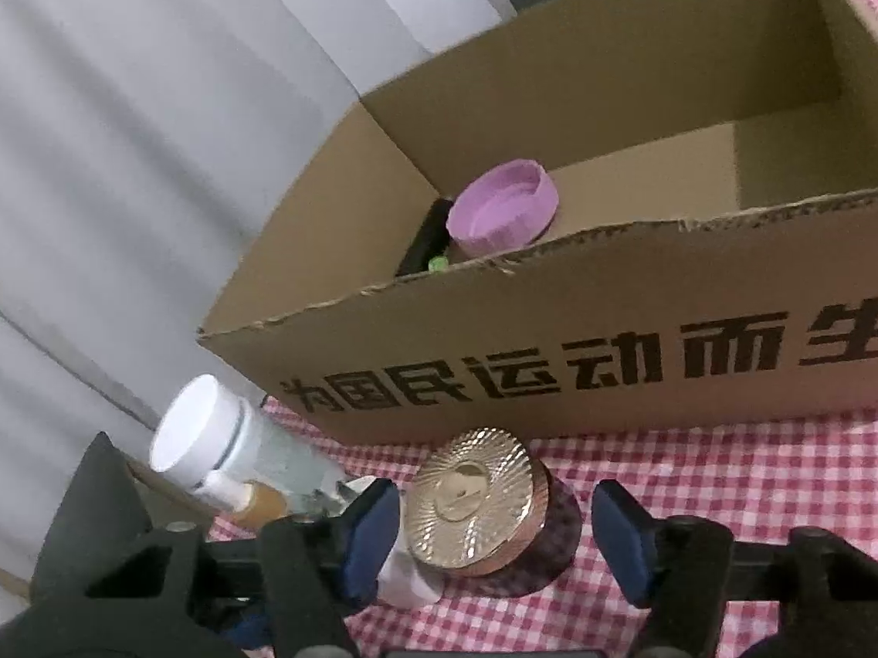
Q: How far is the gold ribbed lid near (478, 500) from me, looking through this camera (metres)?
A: 0.203 m
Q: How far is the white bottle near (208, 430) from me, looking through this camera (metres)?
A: 0.223 m
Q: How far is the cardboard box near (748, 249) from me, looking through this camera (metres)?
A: 0.131 m
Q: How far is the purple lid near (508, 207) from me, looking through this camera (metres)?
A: 0.375 m
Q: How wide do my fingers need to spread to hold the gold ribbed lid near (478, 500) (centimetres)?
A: 5.7 cm
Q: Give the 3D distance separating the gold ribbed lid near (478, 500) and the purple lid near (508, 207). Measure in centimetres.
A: 22.9 cm
